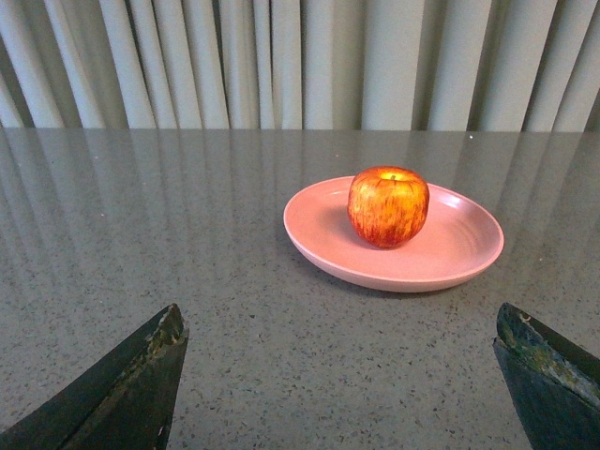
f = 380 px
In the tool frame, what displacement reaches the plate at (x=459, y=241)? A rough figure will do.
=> Right 14 centimeters / down 11 centimeters / forward 22 centimeters.
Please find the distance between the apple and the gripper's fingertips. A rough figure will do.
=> Roughly 22 centimeters.
